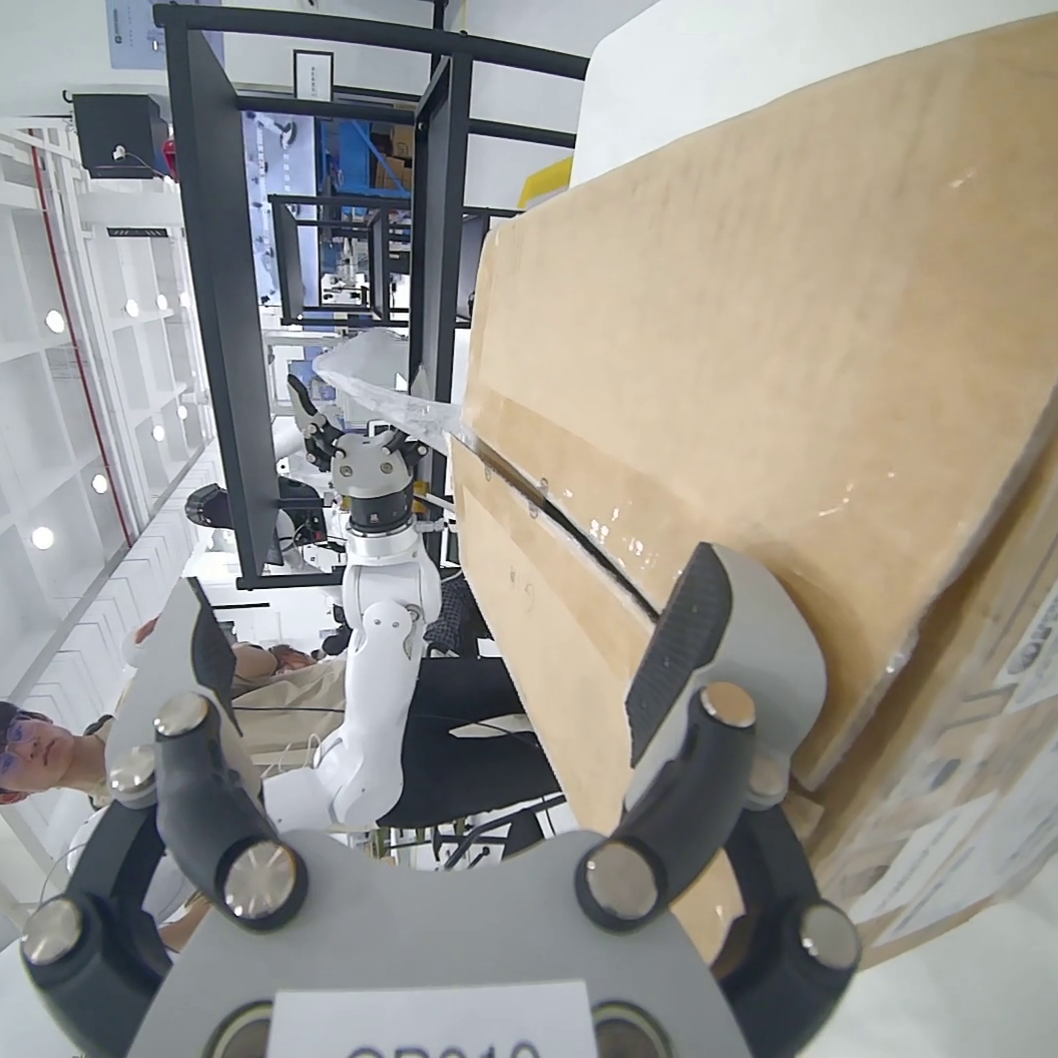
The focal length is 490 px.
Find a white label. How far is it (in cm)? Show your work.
Position in the image: (503, 1019)
Opposite edges: (274, 1019), (591, 1019)
Span in the image = 591 - 274 = 317 px
Real span ≈ 3.1 cm
Depth = focal length · real span / span in the image = 490 · 3.1 / 317 = 4.8 cm
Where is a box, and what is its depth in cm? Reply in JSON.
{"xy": [855, 296], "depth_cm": 7.9}
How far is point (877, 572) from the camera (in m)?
0.079
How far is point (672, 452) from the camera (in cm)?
12.5
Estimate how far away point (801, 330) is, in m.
0.087
